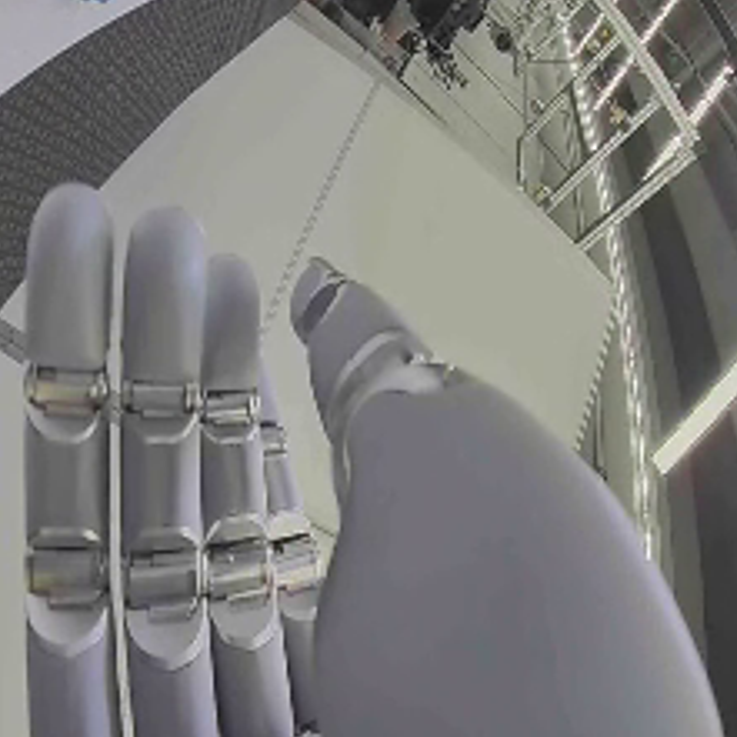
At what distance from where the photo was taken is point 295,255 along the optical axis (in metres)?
1.171

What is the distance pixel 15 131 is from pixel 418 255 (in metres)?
1.121

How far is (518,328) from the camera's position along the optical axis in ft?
4.320

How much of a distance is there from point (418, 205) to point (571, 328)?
577 mm

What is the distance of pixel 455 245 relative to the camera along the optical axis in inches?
50.98

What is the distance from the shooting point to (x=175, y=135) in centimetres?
110.4

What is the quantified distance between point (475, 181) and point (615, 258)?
1487mm

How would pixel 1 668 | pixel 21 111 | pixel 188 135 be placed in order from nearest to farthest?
pixel 21 111, pixel 1 668, pixel 188 135

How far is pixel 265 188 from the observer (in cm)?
117.2

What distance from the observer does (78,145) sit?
282mm

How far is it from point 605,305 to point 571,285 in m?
0.147

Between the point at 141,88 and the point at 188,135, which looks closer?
the point at 141,88

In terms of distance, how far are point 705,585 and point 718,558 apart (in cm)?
12.9

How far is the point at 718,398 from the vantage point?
1452 mm

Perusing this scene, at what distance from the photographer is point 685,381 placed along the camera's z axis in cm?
224.7

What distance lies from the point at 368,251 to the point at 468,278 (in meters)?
0.298

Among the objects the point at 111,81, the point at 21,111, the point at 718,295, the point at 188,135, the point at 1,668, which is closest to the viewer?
the point at 21,111

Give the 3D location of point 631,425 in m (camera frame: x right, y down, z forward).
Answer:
(1.317, 0.190, 2.024)

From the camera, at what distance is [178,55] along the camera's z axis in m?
0.365

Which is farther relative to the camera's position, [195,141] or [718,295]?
[718,295]

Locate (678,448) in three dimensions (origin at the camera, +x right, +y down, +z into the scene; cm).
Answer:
(126.6, 21.9, 157.1)

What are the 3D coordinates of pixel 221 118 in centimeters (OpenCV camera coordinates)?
(-39.3, -55.6, 114.6)

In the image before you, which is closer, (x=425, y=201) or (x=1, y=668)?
(x=1, y=668)
